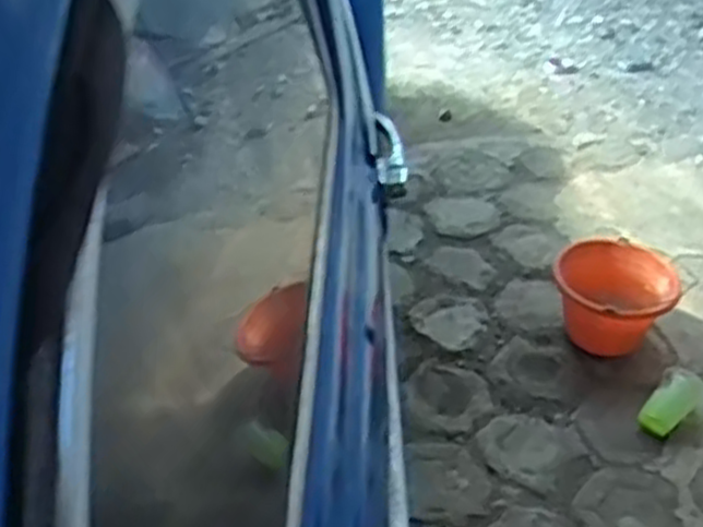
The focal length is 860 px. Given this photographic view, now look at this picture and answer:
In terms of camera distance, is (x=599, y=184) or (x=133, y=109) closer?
(x=599, y=184)

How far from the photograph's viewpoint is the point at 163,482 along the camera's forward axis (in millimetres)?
2173

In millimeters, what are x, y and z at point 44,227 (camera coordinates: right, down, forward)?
(-84, -10, 235)

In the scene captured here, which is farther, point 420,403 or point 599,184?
point 599,184

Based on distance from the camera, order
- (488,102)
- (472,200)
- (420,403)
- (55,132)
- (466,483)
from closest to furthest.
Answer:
(55,132)
(466,483)
(420,403)
(472,200)
(488,102)

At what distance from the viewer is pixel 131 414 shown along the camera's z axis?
7.353ft

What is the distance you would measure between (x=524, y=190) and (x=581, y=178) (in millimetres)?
177

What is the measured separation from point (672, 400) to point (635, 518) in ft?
0.859

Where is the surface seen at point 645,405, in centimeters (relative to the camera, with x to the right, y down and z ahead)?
(55.1, 26.6, 160.5)

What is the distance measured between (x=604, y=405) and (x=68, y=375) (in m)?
1.522

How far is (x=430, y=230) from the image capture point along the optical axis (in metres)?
2.067

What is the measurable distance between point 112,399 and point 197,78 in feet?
3.552

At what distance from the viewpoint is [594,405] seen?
1.631 metres

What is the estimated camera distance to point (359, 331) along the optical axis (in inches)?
25.70

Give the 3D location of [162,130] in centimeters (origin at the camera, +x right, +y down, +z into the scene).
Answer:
(-62.9, -44.2, 285.0)

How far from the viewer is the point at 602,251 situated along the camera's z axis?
1.727m

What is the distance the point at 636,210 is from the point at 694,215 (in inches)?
5.33

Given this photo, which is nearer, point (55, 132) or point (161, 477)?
point (55, 132)

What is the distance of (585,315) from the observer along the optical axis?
67.66 inches

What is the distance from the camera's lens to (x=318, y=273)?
0.565 m

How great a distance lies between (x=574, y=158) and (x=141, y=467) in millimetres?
1365

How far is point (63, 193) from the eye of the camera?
24.5 centimetres

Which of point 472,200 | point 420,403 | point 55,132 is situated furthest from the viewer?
point 472,200
